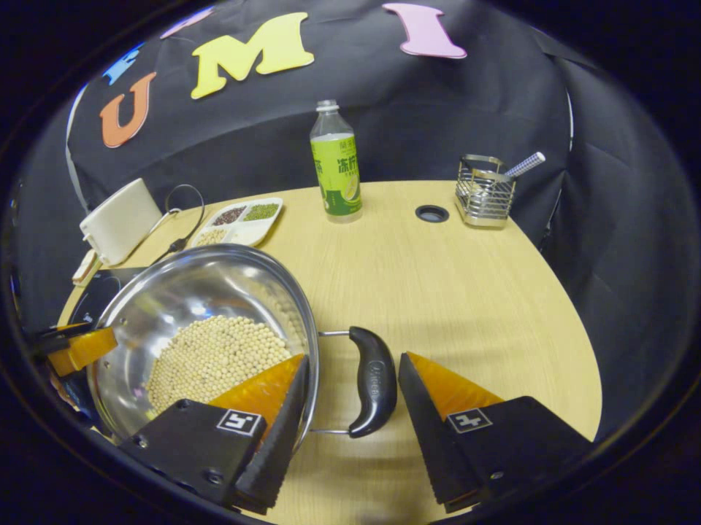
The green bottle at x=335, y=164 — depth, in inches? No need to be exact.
12 inches
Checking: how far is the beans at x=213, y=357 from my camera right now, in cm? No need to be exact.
19 centimeters
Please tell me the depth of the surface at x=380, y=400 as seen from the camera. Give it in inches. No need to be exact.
4 inches
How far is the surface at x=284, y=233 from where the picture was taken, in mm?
363 millimeters
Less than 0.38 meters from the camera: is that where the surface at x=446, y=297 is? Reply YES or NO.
YES
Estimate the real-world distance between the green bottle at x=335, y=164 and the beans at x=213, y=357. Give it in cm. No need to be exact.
31 centimeters
